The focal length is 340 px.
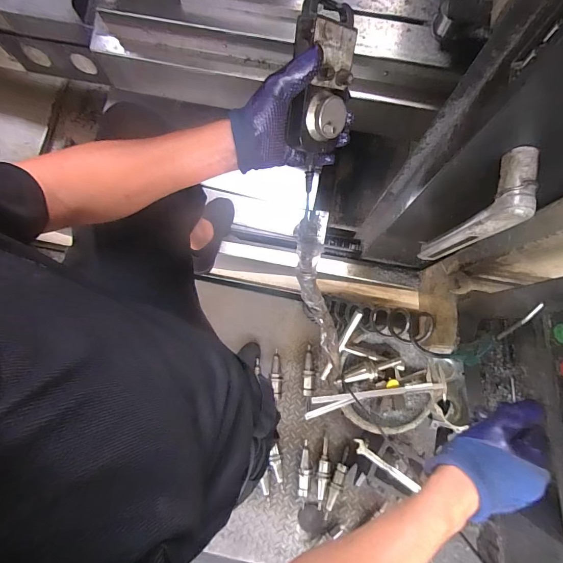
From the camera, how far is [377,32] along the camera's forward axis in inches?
36.32

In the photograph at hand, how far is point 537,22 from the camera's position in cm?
30.6

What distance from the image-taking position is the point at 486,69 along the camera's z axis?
1.224 ft

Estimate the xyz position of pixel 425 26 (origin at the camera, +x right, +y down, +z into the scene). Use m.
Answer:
(0.387, -0.689, 0.926)

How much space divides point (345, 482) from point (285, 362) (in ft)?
1.522

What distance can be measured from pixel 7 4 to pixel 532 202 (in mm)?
1557

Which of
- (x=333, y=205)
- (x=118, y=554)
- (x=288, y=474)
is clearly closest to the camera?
(x=118, y=554)

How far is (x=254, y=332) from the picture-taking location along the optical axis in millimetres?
1388

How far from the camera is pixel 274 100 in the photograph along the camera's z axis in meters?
0.384

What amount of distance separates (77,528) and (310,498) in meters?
1.239

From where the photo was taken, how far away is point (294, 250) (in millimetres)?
924

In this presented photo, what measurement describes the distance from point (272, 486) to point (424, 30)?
1507 mm

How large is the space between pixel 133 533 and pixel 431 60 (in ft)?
3.684

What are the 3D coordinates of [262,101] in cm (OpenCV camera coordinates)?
(-2.1, -20.1, 38.2)

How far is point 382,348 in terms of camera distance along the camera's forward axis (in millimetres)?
1027

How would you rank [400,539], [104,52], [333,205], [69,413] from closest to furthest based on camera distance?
[69,413], [400,539], [104,52], [333,205]

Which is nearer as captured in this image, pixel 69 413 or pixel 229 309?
pixel 69 413

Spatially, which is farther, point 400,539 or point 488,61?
point 488,61

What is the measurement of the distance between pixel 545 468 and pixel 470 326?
397mm

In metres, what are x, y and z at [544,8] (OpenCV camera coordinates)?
(0.227, -0.236, 0.296)

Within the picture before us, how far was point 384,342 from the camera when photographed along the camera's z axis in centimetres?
103.1

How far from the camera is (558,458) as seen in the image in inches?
16.61

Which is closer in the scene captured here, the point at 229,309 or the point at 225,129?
the point at 225,129
